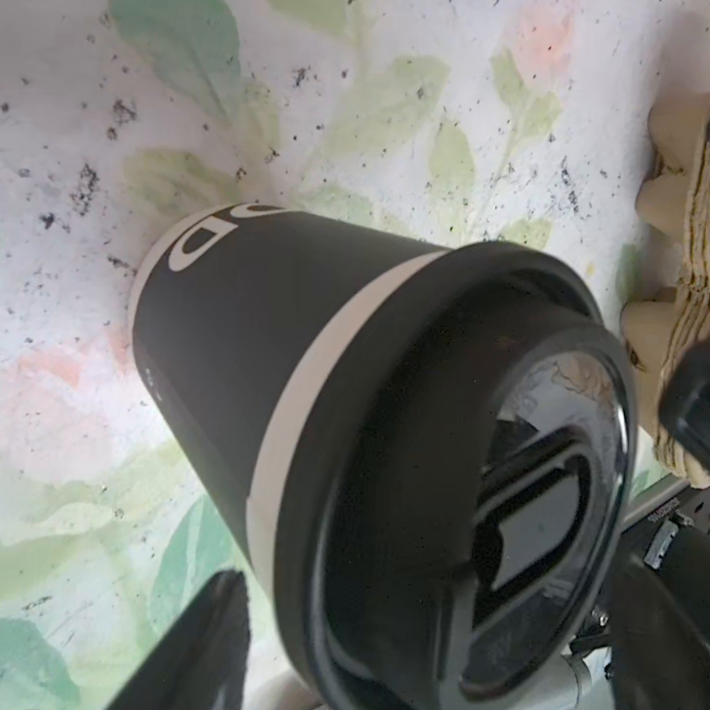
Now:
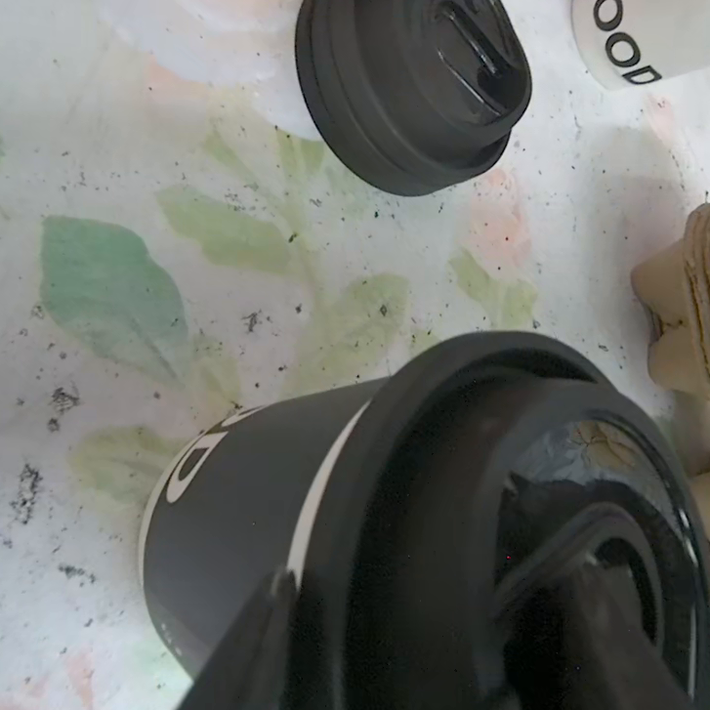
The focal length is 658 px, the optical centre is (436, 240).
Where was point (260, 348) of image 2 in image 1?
[303, 103]
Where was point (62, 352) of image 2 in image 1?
[124, 65]
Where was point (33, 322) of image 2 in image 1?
[100, 30]
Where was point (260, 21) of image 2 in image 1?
out of view
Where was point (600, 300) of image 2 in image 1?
[614, 129]
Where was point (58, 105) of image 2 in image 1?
out of view
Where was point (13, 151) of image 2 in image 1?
out of view
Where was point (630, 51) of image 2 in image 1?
out of view
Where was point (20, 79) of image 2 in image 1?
out of view
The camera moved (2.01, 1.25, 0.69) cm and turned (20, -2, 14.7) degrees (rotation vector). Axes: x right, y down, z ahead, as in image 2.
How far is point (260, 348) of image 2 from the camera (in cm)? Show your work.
In image 1: (303, 103)
Lens distortion: small, but non-square pixels can throw off triangulation
Estimated depth ≈ 20.5 cm
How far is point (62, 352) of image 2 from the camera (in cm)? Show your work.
In image 1: (124, 65)
Lens distortion: small, but non-square pixels can throw off triangulation
Estimated depth ≈ 16.9 cm
